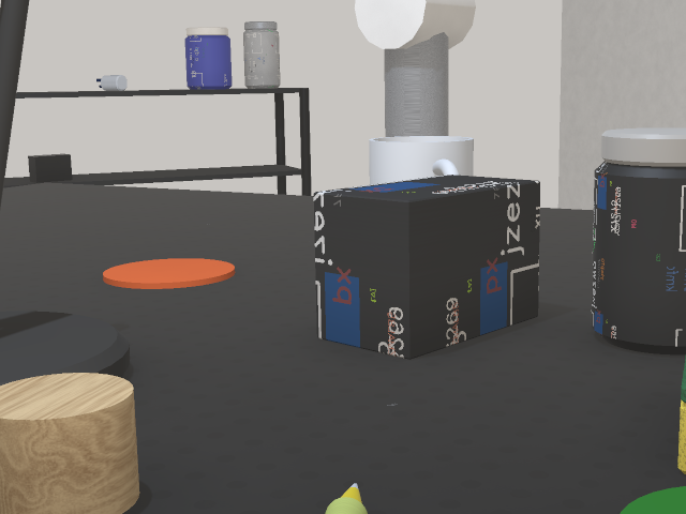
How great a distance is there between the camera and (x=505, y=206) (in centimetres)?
52.8

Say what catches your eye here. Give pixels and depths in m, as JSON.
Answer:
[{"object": "cylinder", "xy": [59, 446], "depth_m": 0.303}, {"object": "coaster", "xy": [168, 273], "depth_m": 0.692}, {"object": "jar", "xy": [667, 235], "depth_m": 0.467}, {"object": "box", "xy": [426, 261], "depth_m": 0.484}]

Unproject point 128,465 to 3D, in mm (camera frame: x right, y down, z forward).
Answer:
(-69, 67, 321)

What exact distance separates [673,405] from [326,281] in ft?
0.61

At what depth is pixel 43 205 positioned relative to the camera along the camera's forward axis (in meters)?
1.12

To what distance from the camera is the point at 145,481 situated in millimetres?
345

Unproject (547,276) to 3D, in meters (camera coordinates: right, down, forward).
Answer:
(0.139, 0.014, 0.676)

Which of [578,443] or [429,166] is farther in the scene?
[429,166]

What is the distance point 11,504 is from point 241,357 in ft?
0.65

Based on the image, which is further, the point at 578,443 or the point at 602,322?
the point at 602,322

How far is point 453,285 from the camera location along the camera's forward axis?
1.648ft

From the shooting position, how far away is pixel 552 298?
0.61 m

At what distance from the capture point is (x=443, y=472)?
0.34 metres

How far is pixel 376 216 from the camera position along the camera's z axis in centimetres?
48.5

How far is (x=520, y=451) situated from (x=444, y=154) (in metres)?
0.34

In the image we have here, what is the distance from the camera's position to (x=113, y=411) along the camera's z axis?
0.31 metres
